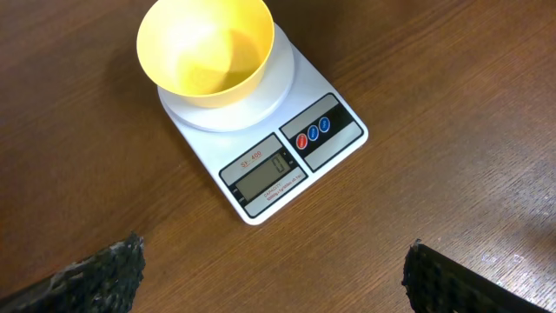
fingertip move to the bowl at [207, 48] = 73 mm left, 45 mm up, 237 mm forward
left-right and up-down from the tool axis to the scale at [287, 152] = 9 mm right, 46 mm down
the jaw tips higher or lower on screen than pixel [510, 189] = lower
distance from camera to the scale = 277 mm
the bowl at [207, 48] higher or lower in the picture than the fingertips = higher
